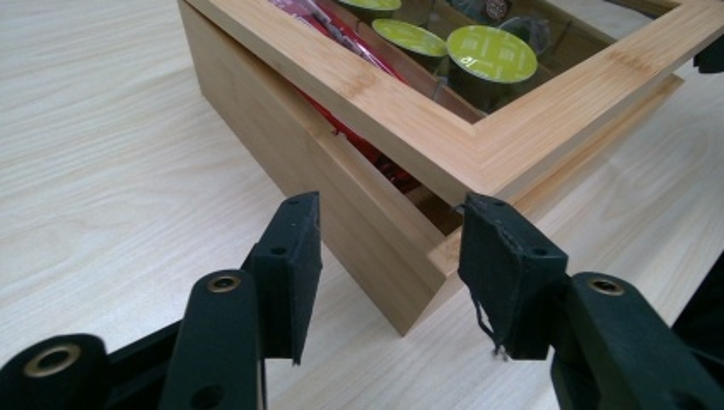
The estimated depth of the spot at pixel <294, 219> from the camera is 8.8 cm.
Of the spot at pixel <475, 166> and the spot at pixel <120, 67>, nearest the camera position is the spot at pixel <475, 166>.
In this photo, of the spot at pixel <525, 166> and the spot at pixel <598, 354>, the one closer to the camera is the spot at pixel <598, 354>.
